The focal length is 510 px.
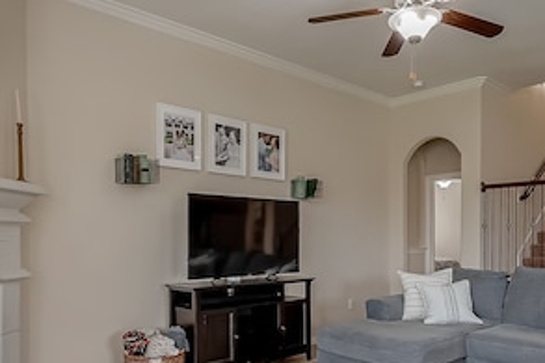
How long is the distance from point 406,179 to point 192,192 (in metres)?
3.05

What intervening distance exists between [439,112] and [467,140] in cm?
50

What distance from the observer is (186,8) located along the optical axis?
419cm

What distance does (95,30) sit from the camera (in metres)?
4.10

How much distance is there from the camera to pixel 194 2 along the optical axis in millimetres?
4088

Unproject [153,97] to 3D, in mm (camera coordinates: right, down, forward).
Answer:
(-935, -640, 4335)

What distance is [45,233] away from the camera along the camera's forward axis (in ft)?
12.0

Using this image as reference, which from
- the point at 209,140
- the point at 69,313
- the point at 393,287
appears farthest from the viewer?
the point at 393,287

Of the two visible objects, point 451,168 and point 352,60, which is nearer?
point 352,60

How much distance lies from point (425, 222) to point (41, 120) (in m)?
4.96

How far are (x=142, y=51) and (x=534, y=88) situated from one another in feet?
16.4

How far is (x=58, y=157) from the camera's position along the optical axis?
3.79 meters

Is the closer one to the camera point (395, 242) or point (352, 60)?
point (352, 60)

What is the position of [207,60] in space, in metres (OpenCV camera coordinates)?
(-0.55, -1.02, 4.73)

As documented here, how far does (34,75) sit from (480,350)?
12.1 ft

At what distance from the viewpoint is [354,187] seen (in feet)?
19.5

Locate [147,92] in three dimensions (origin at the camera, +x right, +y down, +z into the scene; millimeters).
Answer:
(-971, -679, 4307)

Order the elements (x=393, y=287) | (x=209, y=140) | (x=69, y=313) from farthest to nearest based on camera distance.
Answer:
(x=393, y=287), (x=209, y=140), (x=69, y=313)

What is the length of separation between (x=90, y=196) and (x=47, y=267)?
59 centimetres

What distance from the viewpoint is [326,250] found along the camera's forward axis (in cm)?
557

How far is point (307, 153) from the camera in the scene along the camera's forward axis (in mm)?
5478

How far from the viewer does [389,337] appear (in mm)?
3464

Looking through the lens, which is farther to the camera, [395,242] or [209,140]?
[395,242]
